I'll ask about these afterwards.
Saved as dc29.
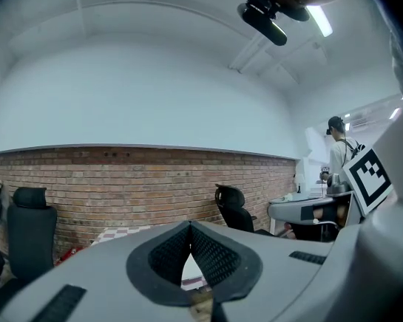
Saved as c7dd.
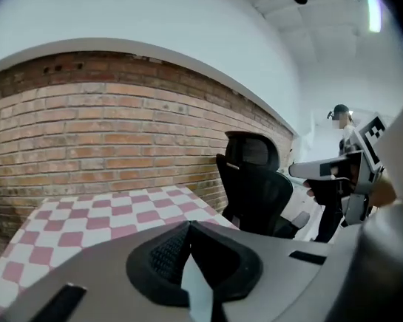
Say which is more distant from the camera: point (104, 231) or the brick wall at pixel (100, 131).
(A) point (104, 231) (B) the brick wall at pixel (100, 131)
B
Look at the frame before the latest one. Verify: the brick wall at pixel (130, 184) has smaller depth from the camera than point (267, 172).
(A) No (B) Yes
B
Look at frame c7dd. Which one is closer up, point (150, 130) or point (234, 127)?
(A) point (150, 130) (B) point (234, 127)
A
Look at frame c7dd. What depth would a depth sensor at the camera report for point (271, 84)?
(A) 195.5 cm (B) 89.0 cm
B
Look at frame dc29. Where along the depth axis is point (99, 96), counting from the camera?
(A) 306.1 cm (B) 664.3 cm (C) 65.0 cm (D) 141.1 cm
C
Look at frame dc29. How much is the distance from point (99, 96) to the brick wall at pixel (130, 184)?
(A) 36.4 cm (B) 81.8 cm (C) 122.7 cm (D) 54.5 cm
B
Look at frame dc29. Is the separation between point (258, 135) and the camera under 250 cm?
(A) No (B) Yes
B
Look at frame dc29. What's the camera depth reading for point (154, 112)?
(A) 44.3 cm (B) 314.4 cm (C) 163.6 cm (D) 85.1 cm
D
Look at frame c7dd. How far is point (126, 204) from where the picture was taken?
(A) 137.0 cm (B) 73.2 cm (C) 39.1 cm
C
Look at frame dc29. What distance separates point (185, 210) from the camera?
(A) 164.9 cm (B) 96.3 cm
B
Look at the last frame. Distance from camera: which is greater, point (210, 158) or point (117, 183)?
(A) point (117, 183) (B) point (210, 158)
B
